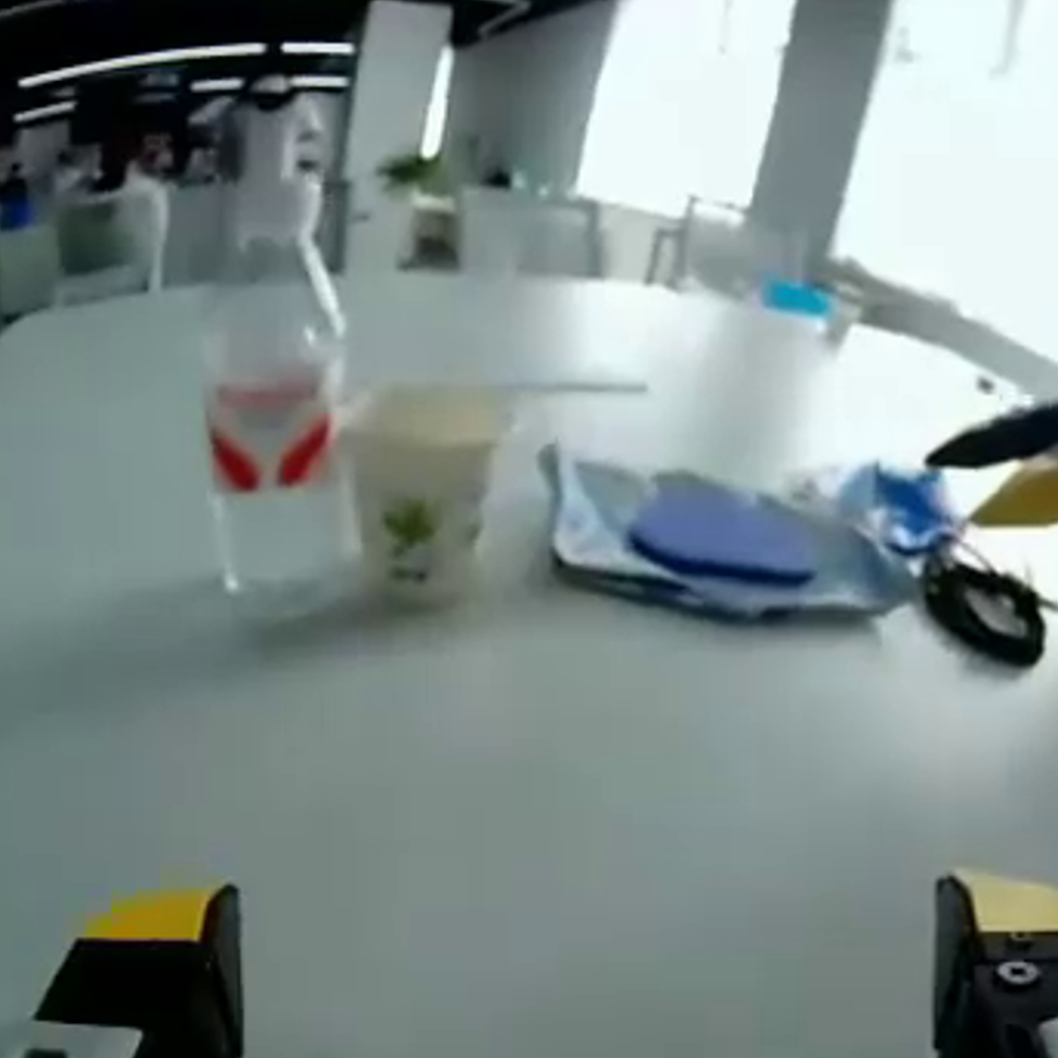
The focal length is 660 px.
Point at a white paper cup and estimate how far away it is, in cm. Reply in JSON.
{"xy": [421, 445], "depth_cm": 23.3}
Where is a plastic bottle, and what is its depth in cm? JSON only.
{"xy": [276, 337], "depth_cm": 19.3}
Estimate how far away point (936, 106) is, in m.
1.755
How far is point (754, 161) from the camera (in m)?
2.601
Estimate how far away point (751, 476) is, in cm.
47.4
